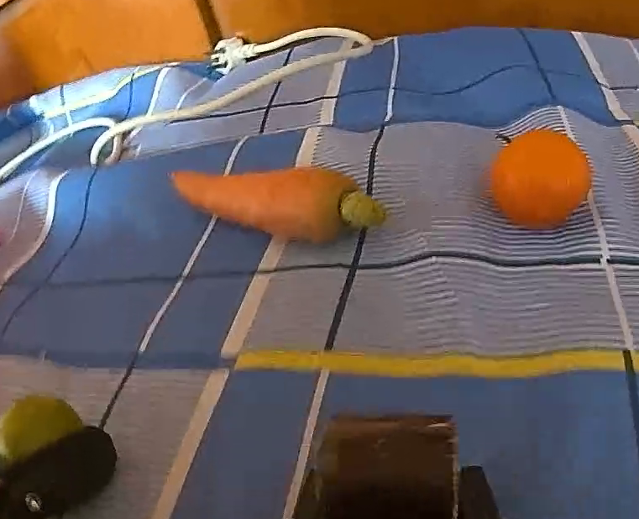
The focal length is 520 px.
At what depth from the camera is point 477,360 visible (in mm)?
146

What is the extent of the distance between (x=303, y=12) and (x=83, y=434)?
1.234ft

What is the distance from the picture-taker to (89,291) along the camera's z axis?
0.234m

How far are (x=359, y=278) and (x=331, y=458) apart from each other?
0.100 meters

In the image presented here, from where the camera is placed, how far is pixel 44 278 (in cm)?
25.8

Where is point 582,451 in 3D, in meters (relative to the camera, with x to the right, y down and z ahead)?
(0.067, 0.048, 0.113)

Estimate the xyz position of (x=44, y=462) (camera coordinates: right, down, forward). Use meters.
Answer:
(-0.079, 0.052, 0.122)

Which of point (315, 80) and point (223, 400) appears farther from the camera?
point (315, 80)

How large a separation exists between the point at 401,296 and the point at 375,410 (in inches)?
1.88

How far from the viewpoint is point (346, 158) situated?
0.816 ft

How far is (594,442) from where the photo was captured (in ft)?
0.374

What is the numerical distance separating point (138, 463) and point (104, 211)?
0.583 ft

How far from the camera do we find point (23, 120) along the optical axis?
1.592ft

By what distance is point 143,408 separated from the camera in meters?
0.167

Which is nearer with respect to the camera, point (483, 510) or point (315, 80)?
point (483, 510)

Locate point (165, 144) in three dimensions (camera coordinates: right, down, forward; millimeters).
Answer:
(-100, -76, 322)

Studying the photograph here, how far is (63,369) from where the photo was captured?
0.643 feet

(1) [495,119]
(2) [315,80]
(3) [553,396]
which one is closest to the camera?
(3) [553,396]

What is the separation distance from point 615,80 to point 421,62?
0.126 m

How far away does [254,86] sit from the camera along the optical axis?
0.270 metres

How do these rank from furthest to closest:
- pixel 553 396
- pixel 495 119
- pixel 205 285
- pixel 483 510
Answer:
pixel 495 119
pixel 205 285
pixel 553 396
pixel 483 510

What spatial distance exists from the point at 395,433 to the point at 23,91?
1.905ft

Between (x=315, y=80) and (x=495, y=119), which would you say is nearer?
(x=495, y=119)
